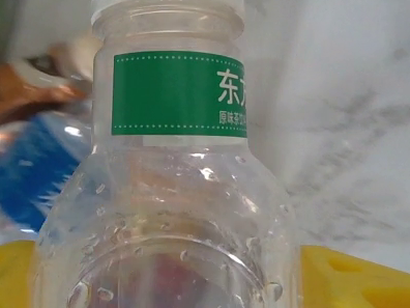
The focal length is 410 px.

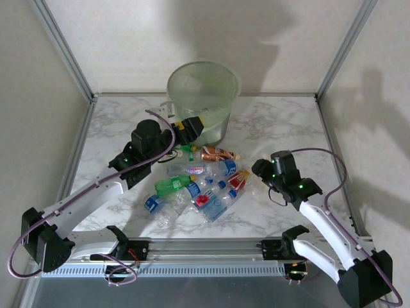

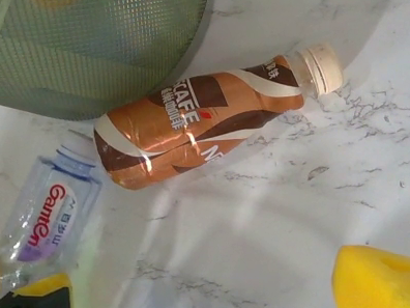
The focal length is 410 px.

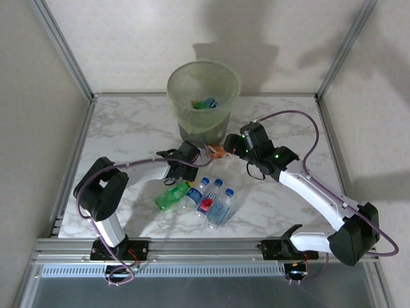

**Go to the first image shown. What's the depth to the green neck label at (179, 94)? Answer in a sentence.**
Relative to the camera, the green neck label at (179, 94) sits at a depth of 8.8 cm.

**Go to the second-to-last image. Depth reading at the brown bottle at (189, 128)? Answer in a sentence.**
The brown bottle at (189, 128) lies at roughly 25.6 cm from the camera.

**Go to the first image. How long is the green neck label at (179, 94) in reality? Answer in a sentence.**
Measured along its longest side, the green neck label at (179, 94) is about 3.0 cm.

